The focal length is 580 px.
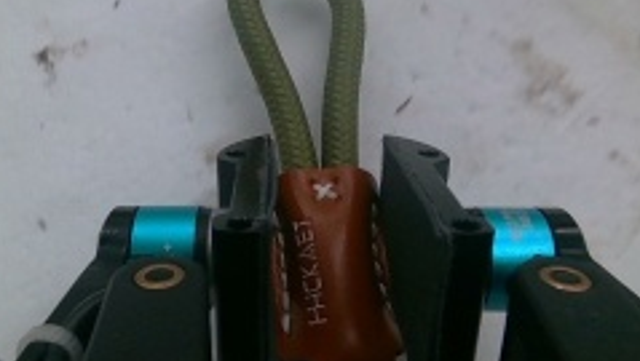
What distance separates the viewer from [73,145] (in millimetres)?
124

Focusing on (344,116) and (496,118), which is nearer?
(344,116)

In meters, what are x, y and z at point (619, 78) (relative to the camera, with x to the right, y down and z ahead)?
(0.070, -0.024, 0.142)

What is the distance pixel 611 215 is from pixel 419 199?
0.061 meters

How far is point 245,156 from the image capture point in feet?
0.308

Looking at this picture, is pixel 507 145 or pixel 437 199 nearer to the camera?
pixel 437 199

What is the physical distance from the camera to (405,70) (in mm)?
139

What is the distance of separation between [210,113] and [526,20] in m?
0.083

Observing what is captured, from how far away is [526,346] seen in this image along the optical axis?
71mm

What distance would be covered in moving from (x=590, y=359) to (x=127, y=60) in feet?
0.378

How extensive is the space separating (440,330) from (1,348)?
0.260 ft

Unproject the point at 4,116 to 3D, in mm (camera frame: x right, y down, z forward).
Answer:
(-72, -15, 126)

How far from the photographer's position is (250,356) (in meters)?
0.078

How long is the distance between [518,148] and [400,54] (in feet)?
0.115

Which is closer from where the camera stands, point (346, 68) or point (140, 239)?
point (140, 239)

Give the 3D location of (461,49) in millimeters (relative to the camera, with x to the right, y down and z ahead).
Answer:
(34, -32, 143)

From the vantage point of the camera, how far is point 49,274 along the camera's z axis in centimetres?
11.0

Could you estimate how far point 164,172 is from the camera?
4.80 inches

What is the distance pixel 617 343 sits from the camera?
0.063m

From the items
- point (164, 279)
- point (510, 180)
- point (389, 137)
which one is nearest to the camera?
point (164, 279)

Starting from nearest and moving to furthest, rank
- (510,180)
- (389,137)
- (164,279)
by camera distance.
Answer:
(164,279), (389,137), (510,180)

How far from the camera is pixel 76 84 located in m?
0.132

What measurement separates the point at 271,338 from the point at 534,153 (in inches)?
3.07
